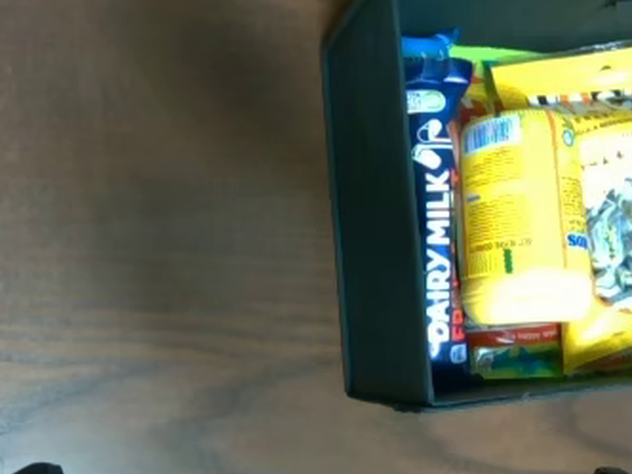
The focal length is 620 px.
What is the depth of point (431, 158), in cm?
26.0
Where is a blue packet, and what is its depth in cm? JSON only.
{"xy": [436, 75], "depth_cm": 27.3}
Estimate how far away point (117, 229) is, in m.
0.28
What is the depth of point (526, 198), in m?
0.26
